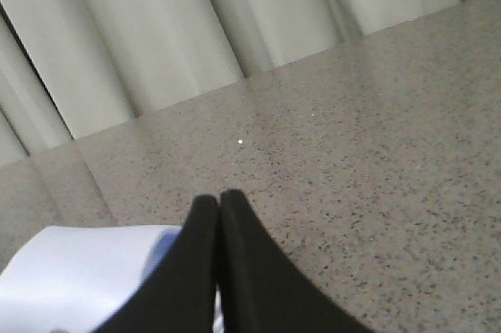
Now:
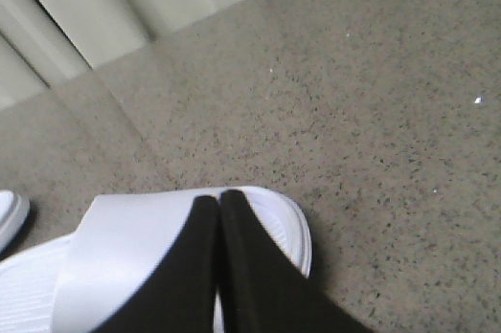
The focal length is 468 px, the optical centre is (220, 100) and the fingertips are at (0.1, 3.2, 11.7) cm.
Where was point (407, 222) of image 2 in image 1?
[343, 264]
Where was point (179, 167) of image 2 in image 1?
[139, 222]
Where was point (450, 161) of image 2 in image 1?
[388, 214]
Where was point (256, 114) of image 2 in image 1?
[220, 177]
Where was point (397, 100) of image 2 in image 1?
[347, 166]
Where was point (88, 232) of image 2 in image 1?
[32, 257]
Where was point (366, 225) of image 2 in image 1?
[305, 267]
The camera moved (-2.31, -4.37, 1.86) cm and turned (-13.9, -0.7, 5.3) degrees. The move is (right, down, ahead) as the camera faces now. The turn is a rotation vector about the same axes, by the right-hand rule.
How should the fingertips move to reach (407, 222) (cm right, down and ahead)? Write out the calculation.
Match in image 1: (343, 264)
Lens distortion: small
Without the rotation = (343, 264) rotated by (13.9, 0.7, -5.3) degrees = (352, 133)
Disparity in y = 133 − 222 = -89 px
Pixels from centre = 133 − 100 = 33 px
Depth = (focal length × move down − pixels from centre × move ahead) / disparity = (468 × (-4.37) − 33 × 1.86) / (-89) = (-2045.16 − 61.38) / (-89) = -2106.54 / (-89) = 23.7 cm
Right of the camera = (x − centre x) × depth / focal length = (407 − 220) × 23.7 / 468 = 9.5 cm
Down from the camera = (y − centre y) × depth / focal length = (222 − 100) × 23.7 / 468 = 6.2 cm
From the fingertips = (right, down, depth) − fingertips = (9.5, 6.2, 23.7) − (0.1, 3.2, 11.7) = (9.4, 3.0, 12.0) cm
Would closing now pinch that exact spot? no
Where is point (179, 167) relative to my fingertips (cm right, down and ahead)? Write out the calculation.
Match in image 1: (139, 222)
Lens distortion: small
Without the rotation = (139, 222) rotated by (13.9, 0.7, -5.3) degrees = (154, 112)
Disparity in y = 112 − 167 = -55 px
Pixels from centre = 112 − 100 = 12 px
Depth = (focal length × move down − pixels from centre × move ahead) / disparity = (468 × (-4.37) − 12 × 1.86) / (-55) = (-2045.16 − 22.32) / (-55) = -2067.48 / (-55) = 37.6 cm
Right of the camera = (x − centre x) × depth / focal length = (179 − 220) × 37.6 / 468 = -3.3 cm
Down from the camera = (y − centre y) × depth / focal length = (167 − 100) × 37.6 / 468 = 5.4 cm
From the fingertips = (right, down, depth) − fingertips = (-3.3, 5.4, 37.6) − (0.1, 3.2, 11.7) = (-3.4, 2.2, 25.9) cm
Would closing now pinch that exact spot? no
